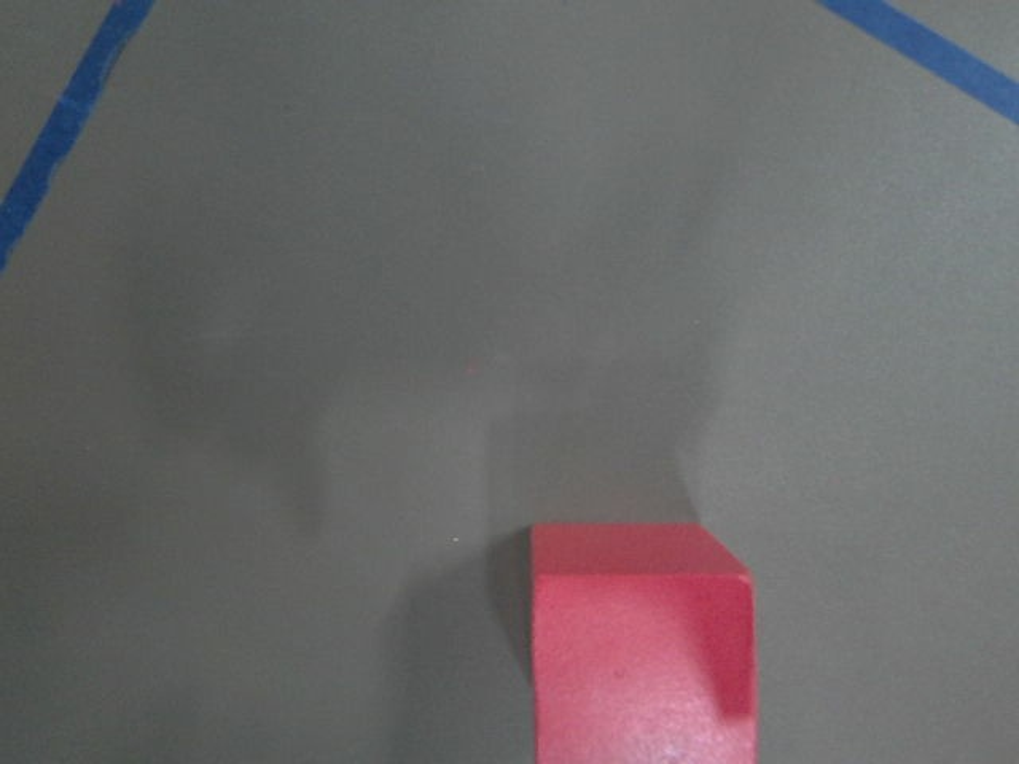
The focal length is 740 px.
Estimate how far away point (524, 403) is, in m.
0.218
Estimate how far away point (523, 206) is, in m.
0.215
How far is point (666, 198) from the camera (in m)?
0.214
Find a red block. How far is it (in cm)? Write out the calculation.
Location: (642, 648)
Edges: (532, 643), (753, 643)
Size in the image = 753 - 532 = 221 px
Real size ≈ 5.1 cm
Distance from the camera = focal length · real size / size in the image = 740 · 5.1 / 221 = 17.1 cm
